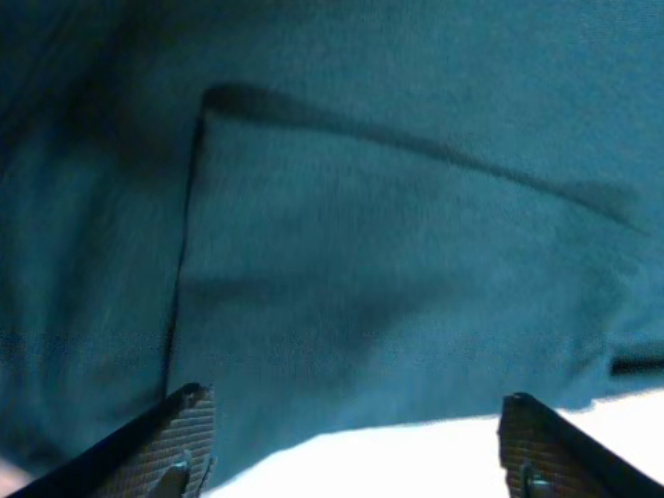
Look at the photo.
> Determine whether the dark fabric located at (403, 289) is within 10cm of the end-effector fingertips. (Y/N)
Y
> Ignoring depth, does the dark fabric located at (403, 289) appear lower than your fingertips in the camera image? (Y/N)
N
